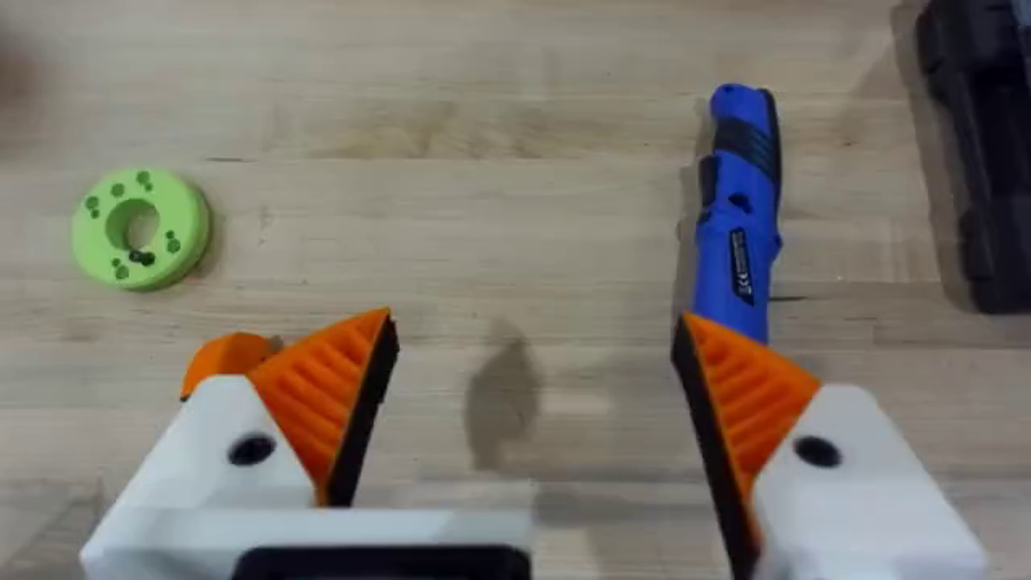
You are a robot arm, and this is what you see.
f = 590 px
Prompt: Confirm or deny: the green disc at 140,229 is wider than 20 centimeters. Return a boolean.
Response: False

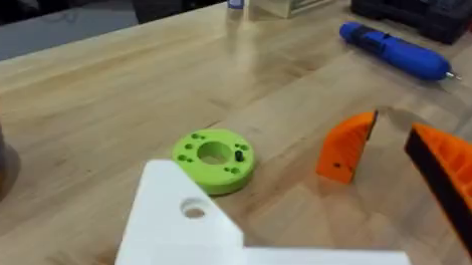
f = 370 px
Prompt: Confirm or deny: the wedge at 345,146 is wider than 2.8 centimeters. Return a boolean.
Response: True

